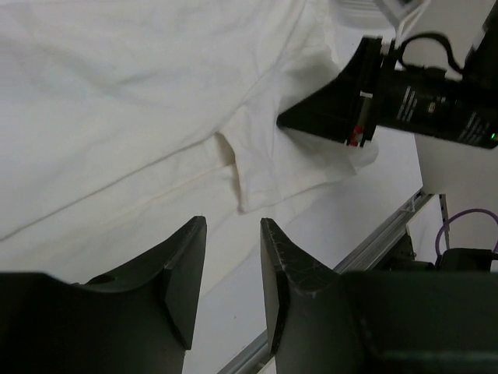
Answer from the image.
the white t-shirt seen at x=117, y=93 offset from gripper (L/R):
left: 9.1 cm
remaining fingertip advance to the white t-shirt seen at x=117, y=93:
12.0 cm
